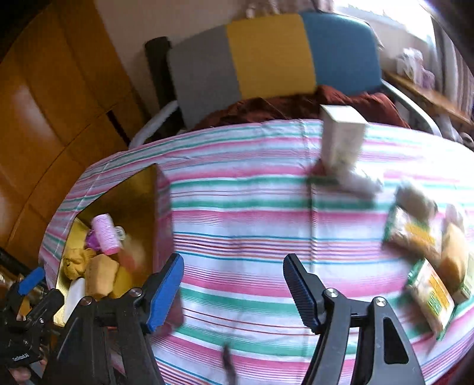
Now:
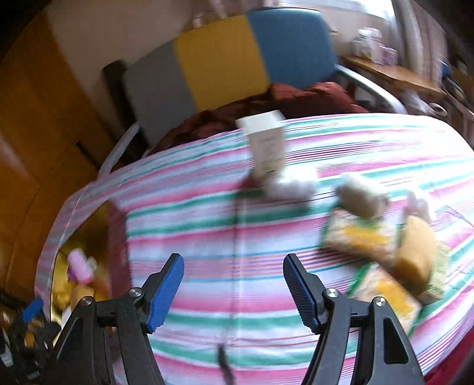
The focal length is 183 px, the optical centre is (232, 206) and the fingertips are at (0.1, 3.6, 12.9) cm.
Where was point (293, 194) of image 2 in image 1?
[363, 188]
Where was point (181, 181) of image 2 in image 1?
[239, 159]
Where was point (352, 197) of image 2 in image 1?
[412, 199]
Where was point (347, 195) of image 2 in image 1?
[408, 196]
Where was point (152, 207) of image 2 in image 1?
[205, 180]
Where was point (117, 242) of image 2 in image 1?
[159, 211]
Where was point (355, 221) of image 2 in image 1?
[413, 221]
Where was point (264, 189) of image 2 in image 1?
[336, 179]
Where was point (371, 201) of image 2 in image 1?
[426, 206]
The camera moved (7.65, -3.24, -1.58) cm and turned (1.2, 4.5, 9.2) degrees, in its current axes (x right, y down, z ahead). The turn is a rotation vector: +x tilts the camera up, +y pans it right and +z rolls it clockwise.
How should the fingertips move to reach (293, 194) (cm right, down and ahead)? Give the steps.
Match in image 1: (363, 188)
Lens distortion: too large to triangulate
Depth by eye ≈ 23.1 cm
Right of the camera ≈ 8.0 cm
Down from the camera ≈ -1.7 cm
Offset = (right, down, depth) − fingertips = (8.0, -1.7, 23.1) − (0.1, 3.6, 12.9) = (7.9, -5.3, 10.2) cm
Between the fingers? no
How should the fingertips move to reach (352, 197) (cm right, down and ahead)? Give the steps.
Match in image 1: (412, 199)
Lens distortion: too large to triangulate
Depth by eye ≈ 18.8 cm
Right of the camera ≈ 14.6 cm
Down from the camera ≈ -1.1 cm
Offset = (right, down, depth) − fingertips = (14.6, -1.1, 18.8) − (0.1, 3.6, 12.9) = (14.5, -4.7, 5.9) cm
Between the fingers? no
